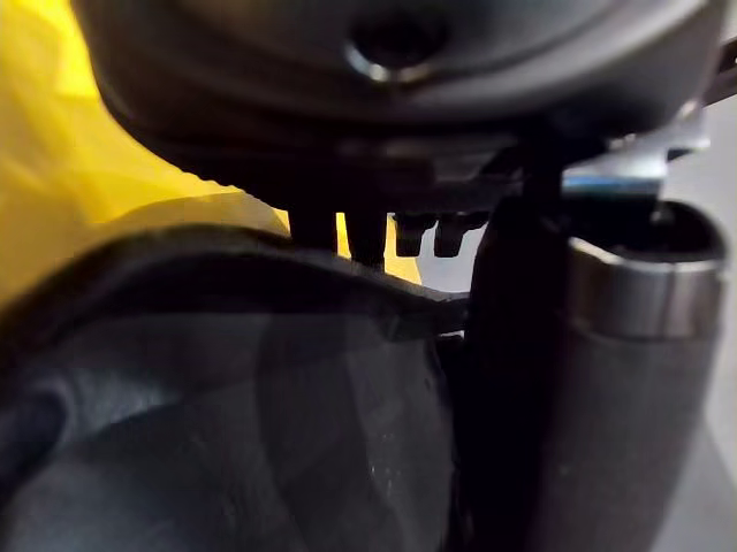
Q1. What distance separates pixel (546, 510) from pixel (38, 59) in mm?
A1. Approx. 147 mm

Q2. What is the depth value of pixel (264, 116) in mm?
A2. Approx. 48 mm

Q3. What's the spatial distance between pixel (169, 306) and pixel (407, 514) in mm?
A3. Approx. 66 mm

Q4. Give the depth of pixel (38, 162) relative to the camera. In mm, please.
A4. Approx. 76 mm

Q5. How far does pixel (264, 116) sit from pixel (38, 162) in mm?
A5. Approx. 67 mm

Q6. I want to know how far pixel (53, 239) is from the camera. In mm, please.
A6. Approx. 74 mm

